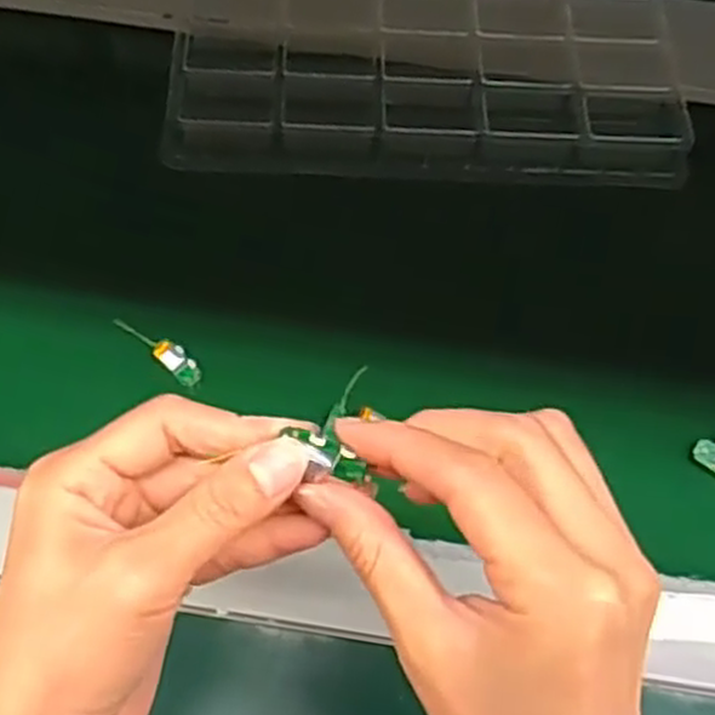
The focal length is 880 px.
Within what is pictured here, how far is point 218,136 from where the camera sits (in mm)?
485

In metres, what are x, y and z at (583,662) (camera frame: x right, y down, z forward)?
(0.055, 0.074, 0.221)

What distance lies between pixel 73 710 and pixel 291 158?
342mm

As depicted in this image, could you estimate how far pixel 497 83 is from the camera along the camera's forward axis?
505 mm

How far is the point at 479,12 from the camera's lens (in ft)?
1.724

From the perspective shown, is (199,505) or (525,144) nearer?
(199,505)

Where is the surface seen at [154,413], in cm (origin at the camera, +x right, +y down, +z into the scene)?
(-6.0, 1.7, 26.0)

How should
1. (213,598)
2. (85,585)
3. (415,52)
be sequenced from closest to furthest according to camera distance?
(85,585) < (213,598) < (415,52)

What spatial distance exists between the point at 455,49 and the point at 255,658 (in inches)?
13.84

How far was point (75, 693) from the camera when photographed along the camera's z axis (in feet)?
0.743

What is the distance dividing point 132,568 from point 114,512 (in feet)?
0.095

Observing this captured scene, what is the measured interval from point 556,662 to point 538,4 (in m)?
0.428

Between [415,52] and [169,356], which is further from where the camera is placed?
[415,52]

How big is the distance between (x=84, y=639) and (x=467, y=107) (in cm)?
37.2

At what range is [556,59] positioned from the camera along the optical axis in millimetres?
515

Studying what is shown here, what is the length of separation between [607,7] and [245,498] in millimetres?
423

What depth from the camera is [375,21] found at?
20.42 inches

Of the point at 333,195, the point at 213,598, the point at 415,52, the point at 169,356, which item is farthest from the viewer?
the point at 333,195

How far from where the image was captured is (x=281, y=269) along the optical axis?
729 mm

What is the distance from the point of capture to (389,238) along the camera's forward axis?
28.27 inches

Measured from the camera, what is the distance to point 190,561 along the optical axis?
0.790ft

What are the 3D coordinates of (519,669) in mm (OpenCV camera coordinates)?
(40, 78, 226)

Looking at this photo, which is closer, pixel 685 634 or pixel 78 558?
pixel 78 558
